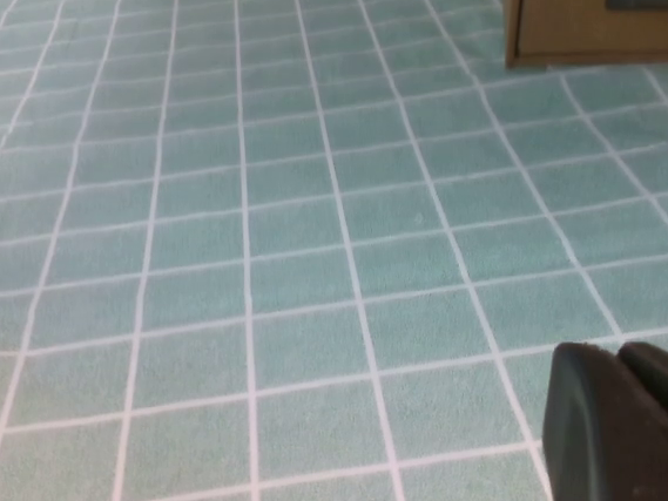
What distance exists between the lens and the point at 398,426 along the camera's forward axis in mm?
261

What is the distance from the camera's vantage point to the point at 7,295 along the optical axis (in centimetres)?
33.0

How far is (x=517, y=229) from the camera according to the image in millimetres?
336

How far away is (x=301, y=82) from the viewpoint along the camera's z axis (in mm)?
461

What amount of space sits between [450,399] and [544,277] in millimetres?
78

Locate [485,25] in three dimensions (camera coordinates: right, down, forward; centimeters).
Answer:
(10.6, -15.8, 49.9)

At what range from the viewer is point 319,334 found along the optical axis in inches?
11.69

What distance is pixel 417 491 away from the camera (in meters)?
0.24

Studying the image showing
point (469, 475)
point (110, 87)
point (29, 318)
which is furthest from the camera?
point (110, 87)

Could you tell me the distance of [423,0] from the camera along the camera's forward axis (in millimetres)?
543

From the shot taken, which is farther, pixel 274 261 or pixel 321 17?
pixel 321 17

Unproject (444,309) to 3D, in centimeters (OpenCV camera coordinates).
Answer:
(4.7, 2.5, 30.2)

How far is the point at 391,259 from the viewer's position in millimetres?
328

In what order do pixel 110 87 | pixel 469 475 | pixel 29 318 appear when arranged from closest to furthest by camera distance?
pixel 469 475 → pixel 29 318 → pixel 110 87

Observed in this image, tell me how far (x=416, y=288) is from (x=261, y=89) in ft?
0.68

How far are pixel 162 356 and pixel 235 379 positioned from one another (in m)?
0.04

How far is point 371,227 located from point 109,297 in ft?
0.41

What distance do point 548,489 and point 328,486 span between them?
0.07 m

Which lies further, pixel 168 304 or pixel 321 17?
pixel 321 17

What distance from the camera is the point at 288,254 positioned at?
0.34 metres

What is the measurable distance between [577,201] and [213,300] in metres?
0.18

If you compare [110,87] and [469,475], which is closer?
[469,475]

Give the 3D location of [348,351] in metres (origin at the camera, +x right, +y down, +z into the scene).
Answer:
(0.006, 0.041, 0.289)
